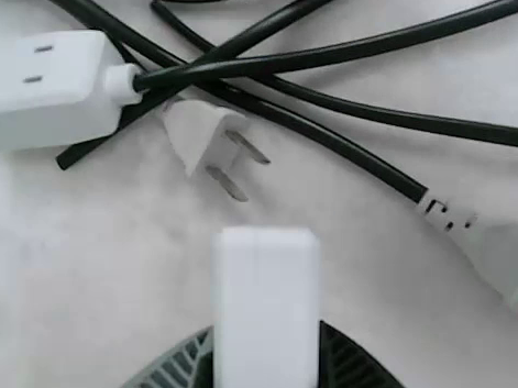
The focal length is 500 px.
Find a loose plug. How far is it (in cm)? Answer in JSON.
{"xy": [199, 135], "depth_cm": 15.6}
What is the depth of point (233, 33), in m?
0.160
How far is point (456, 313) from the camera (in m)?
0.146
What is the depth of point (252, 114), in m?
0.159
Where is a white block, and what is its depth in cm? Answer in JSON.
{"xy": [265, 277], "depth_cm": 10.2}
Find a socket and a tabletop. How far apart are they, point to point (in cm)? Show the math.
Socket: at (33, 86), depth ≈ 14.8 cm
Tabletop: at (44, 318), depth ≈ 18.1 cm
Difference across the image ≈ 7.4 cm
Depth difference = 18.1 - 14.8 = 3.3 cm
Total distance = sqrt(difference across the image^2 + depth difference^2) = sqrt(7.4^2 + 3.3^2) = 8.1 cm
